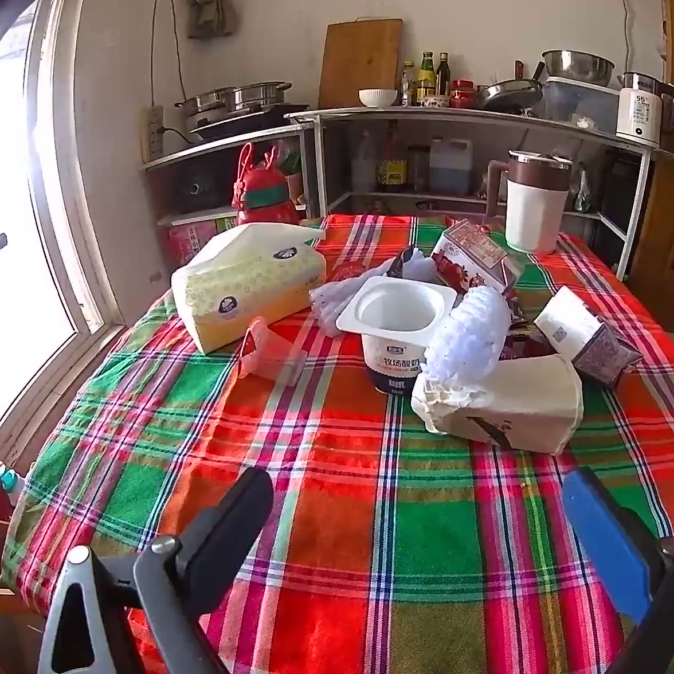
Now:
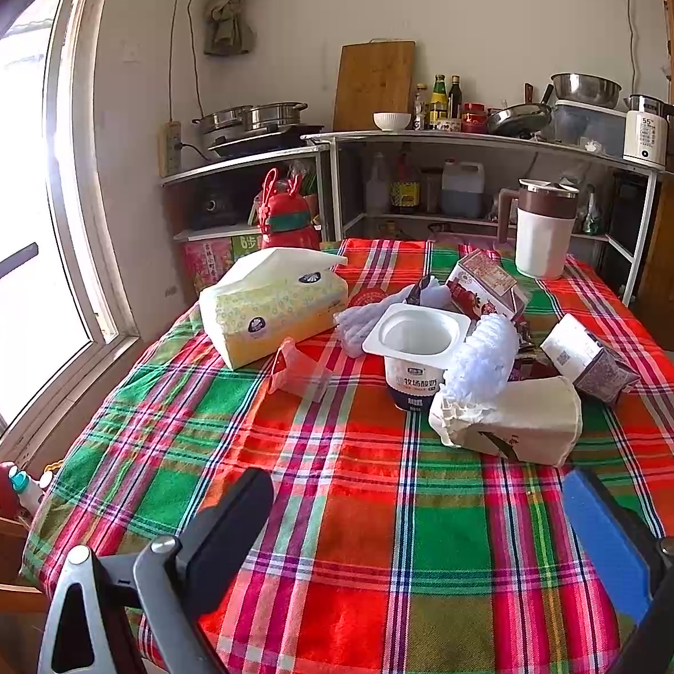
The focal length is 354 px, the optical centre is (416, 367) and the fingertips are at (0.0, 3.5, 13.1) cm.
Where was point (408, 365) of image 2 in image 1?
[387, 343]
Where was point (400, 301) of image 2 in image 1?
[380, 274]
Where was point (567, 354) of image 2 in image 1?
[563, 330]
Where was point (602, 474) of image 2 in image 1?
[604, 463]
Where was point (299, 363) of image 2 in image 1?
[271, 344]
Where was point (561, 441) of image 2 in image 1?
[559, 427]
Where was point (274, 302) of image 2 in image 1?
[247, 280]
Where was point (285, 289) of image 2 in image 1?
[258, 266]
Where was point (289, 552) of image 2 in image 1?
[258, 554]
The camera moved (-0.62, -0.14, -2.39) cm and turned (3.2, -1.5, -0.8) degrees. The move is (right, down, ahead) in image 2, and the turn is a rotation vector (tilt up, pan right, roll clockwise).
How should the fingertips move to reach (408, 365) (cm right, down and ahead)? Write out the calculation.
In image 1: (387, 343)
Lens distortion: small
Without the rotation = (387, 343) rotated by (-3.2, 1.5, 0.8) degrees = (397, 362)
Shift in x = 397 - 408 = -11 px
Pixels from centre = 397 - 416 = -19 px
Depth = (focal length * move right - pixels from centre * move ahead) / shift = (354 * (-0.62) - (-19) * (-2.39)) / (-11) = (-219.48 - 45.41) / (-11) = -264.89 / (-11) = 24.1 cm
Right of the camera = (x - centre x) * depth / focal length = (408 - 416) * 24.1 / 354 = -0.5 cm
Down from the camera = (y - centre y) * depth / focal length = (365 - 367) * 24.1 / 354 = -0.1 cm
From the fingertips = (right, down, depth) - fingertips = (-0.5, -0.1, 24.1) - (0.0, 3.5, 13.1) = (-0.5, -3.6, 11.0) cm
Would the fingertips close on that exact spot? no
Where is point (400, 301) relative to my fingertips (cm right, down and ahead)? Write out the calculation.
In image 1: (380, 274)
Lens distortion: small
Without the rotation = (380, 274) rotated by (-3.2, 1.5, 0.8) degrees = (391, 295)
Shift in x = 391 - 400 = -9 px, too small to triangulate
Depth ~ 31.5 cm
Right of the camera = (x - centre x) * depth / focal length = (400 - 416) * 31.5 / 354 = -1.4 cm
Down from the camera = (y - centre y) * depth / focal length = (301 - 367) * 31.5 / 354 = -5.9 cm
From the fingertips = (right, down, depth) - fingertips = (-1.4, -5.9, 31.5) - (0.0, 3.5, 13.1) = (-1.4, -9.4, 18.4) cm
Would the fingertips close on that exact spot? no
